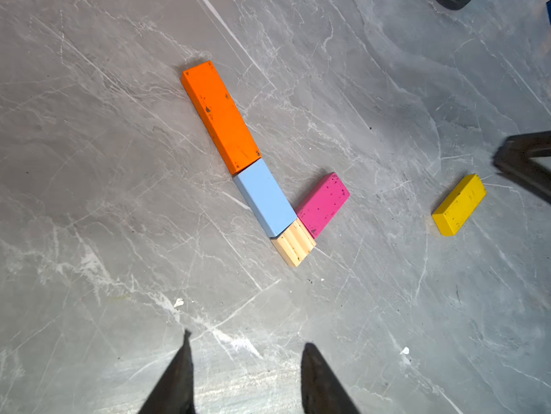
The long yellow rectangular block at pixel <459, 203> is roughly 3.7 centimetres across.
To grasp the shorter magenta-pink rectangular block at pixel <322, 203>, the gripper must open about 3.2 centimetres.
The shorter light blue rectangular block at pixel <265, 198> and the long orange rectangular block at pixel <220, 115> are 7.5 centimetres apart.
